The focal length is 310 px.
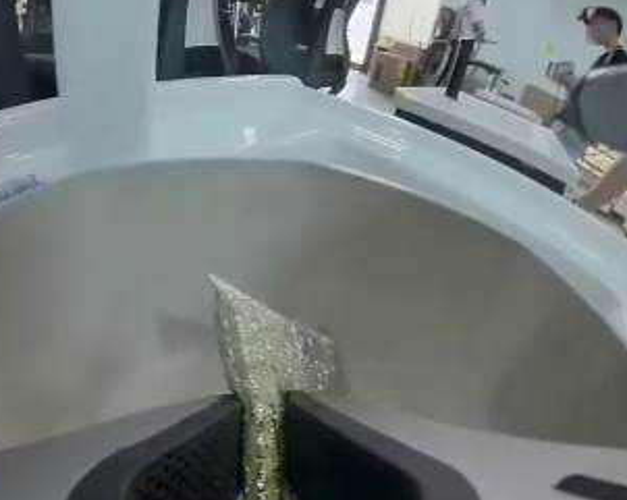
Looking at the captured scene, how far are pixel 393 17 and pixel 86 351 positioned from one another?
210.89 inches

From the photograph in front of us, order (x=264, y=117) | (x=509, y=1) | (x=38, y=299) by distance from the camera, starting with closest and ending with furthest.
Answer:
(x=38, y=299), (x=264, y=117), (x=509, y=1)

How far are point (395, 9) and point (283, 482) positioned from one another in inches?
212.53

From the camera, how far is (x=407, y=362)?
0.17 m

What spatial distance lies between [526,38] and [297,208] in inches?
182.61

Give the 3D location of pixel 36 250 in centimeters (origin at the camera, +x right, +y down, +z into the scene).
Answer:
(-12.4, 0.0, 10.9)

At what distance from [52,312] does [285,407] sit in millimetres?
116

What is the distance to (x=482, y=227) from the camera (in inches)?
5.95

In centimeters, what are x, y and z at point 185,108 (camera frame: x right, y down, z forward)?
(-10.3, -11.8, 23.2)

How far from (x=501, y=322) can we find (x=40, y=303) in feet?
0.72

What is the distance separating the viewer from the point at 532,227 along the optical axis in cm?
23.3

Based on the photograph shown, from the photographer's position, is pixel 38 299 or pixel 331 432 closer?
pixel 331 432

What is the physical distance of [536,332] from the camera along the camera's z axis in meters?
0.13

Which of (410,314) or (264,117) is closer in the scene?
(410,314)

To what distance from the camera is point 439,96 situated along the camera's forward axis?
0.78 meters

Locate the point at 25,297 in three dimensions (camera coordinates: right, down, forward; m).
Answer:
(-0.126, 0.022, 0.104)

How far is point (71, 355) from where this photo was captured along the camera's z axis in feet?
0.40

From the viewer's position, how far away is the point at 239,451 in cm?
9.2

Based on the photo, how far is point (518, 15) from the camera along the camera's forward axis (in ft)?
9.72

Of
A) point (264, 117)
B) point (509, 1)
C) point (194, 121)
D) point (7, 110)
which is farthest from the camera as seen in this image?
point (509, 1)

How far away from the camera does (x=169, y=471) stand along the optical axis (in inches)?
2.32

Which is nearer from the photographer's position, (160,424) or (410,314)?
(160,424)
